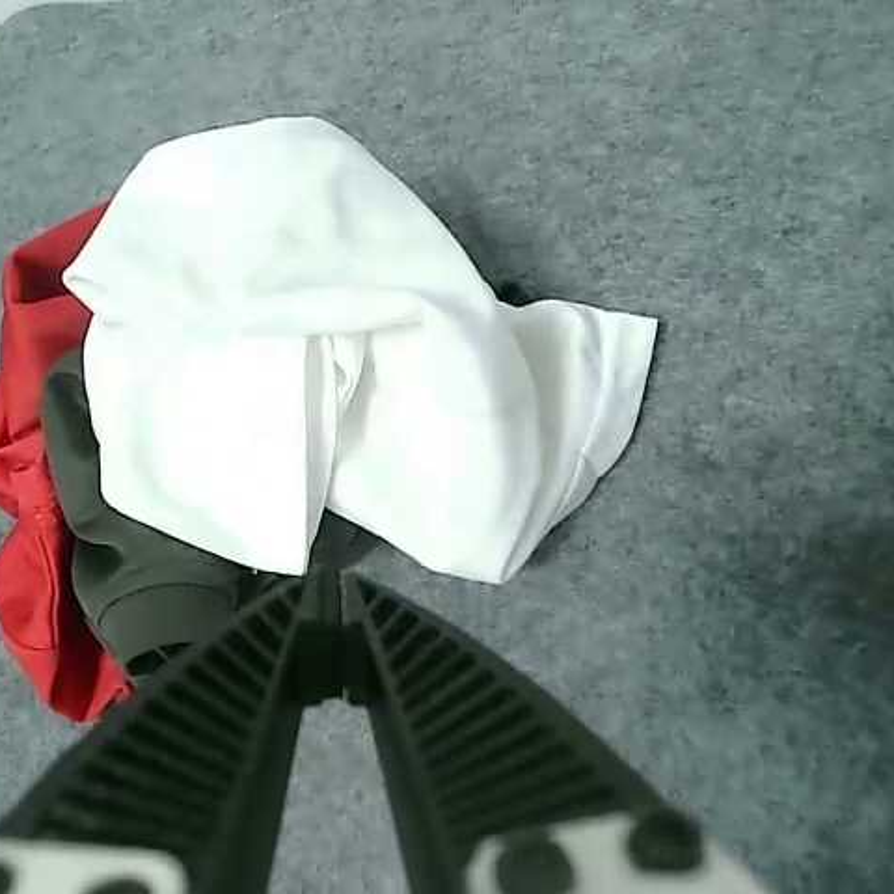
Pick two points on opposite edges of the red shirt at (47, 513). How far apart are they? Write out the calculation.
Real span: about 18.1 cm
Endpoints: (33, 239), (57, 709)
Span in pixels = sqrt((57 - 33)^2 + (709 - 239)^2) = 471 px
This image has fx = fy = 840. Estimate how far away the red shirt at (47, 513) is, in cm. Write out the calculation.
Distance from the camera = focal length * real span / span in pixels = 840 * 18.1 / 471 = 32.3 cm
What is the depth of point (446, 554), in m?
0.275
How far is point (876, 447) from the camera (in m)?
0.284
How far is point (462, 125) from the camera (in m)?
0.401
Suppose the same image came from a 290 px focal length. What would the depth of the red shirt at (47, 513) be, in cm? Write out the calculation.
Distance from the camera = focal length * real span / span in pixels = 290 * 18.1 / 471 = 11.1 cm
